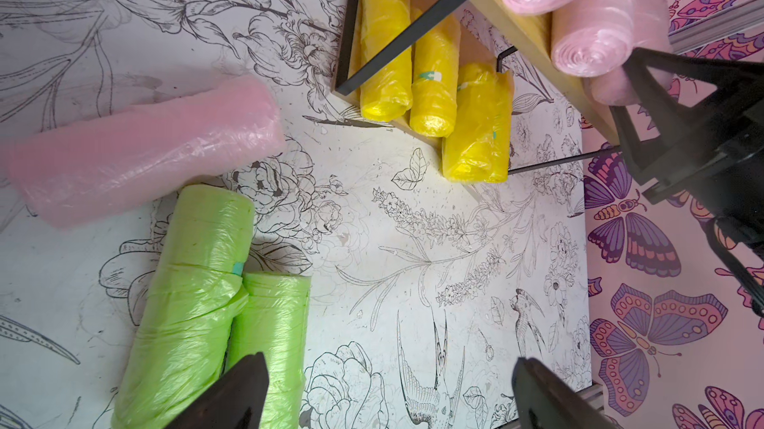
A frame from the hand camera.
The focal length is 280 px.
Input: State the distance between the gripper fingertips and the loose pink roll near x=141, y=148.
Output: about 0.188 m
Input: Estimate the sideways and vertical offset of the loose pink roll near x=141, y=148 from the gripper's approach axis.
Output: 0.149 m left, 0.043 m up
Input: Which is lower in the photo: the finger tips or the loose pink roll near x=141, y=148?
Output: the finger tips
